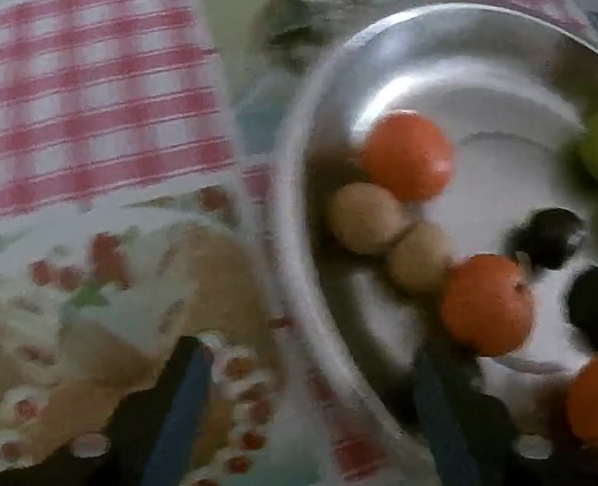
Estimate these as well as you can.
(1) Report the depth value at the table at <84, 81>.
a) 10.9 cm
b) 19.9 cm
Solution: b)
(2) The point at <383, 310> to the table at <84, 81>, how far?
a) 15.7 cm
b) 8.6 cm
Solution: a)
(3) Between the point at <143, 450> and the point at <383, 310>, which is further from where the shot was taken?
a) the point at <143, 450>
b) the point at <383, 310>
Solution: b)
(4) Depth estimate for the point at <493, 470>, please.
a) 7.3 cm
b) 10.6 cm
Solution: a)
